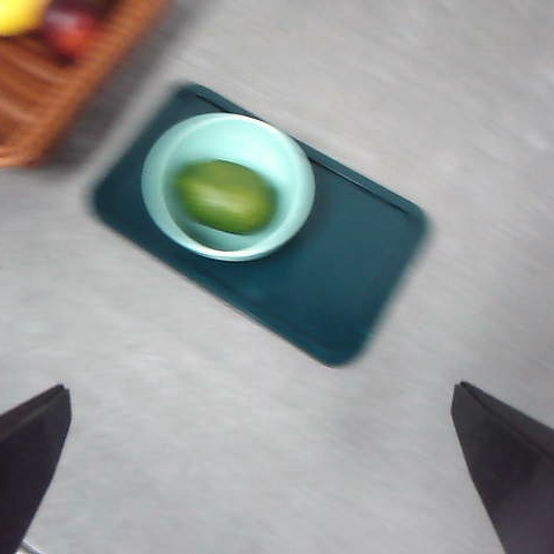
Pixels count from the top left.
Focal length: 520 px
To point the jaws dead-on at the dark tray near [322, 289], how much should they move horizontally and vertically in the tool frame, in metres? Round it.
0.05 m right / 0.09 m down

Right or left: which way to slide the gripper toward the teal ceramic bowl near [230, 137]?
Left

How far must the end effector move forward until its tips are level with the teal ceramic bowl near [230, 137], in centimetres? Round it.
34 cm

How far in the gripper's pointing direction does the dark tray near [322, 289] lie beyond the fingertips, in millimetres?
294 mm

